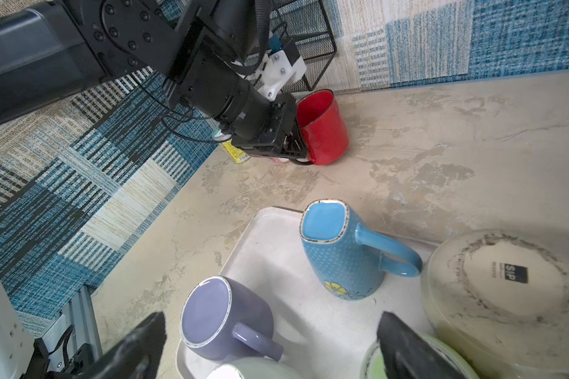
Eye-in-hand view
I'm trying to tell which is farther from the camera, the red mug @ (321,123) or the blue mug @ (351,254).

red mug

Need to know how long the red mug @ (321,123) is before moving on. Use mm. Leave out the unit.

115

